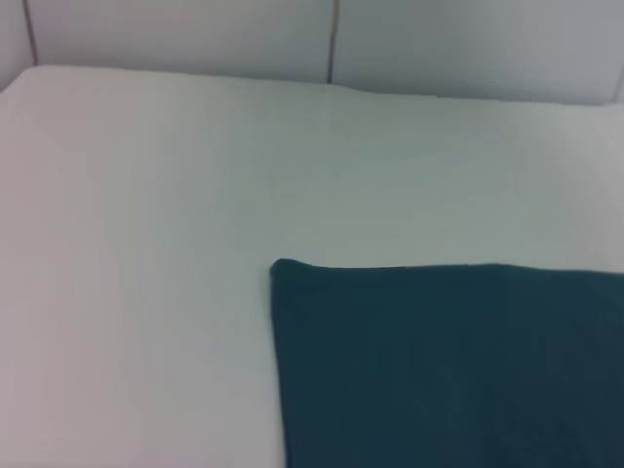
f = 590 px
> Can you tell how far the point at (16, 125) is from the camera? Reply in plain English.
About 24.0 in.
> Checking: how far is the point at (275, 169) from my camera right now? Reply in plain English.
Depth: 22.4 in.
> What distance is the point at (228, 271) from the camera at? Reply in plain English.
Looks like 17.0 in.
> depth from camera for the point at (491, 137)
Reply in plain English.
Somewhere near 26.3 in.
> The point at (596, 203) and the point at (493, 19): which one is nearer to the camera? Reply in plain English.
The point at (596, 203) is closer to the camera.
> Tell me the distance from the camera to the point at (579, 98). Reply in plain English.
Depth: 31.2 in.
